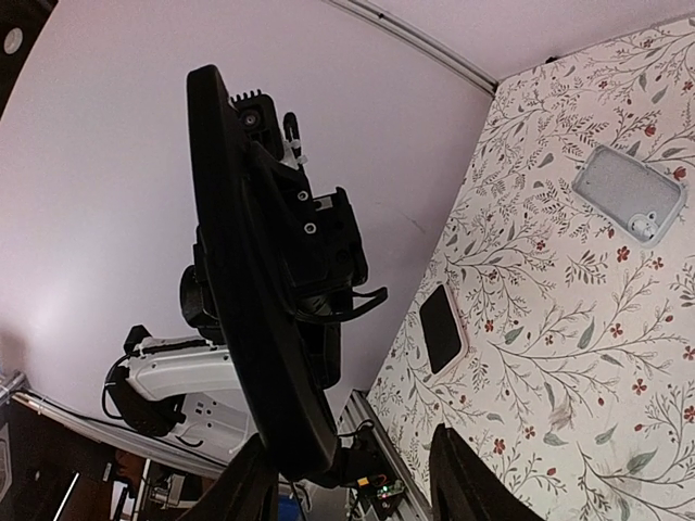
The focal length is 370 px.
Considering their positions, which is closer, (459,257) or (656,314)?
(656,314)

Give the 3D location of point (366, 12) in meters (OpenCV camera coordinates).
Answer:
(0.034, -0.491, 0.626)

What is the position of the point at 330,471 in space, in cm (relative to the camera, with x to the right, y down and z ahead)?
(-2.7, 31.4, 48.7)

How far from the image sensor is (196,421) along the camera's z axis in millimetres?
415

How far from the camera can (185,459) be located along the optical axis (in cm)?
67.4

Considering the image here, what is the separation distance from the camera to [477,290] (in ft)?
1.707

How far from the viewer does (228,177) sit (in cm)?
10.4

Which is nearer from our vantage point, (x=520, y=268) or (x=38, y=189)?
(x=520, y=268)

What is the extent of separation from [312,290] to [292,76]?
578mm

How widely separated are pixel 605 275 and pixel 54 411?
99.6cm

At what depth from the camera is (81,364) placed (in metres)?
0.608

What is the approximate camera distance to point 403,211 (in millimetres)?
731

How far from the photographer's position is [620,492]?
0.685 ft

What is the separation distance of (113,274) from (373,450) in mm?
571

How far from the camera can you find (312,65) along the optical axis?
638 mm

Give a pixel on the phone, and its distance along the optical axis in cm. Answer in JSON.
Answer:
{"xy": [441, 330], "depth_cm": 54.4}

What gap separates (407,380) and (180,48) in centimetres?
72.8

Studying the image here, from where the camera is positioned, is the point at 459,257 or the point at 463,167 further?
the point at 463,167
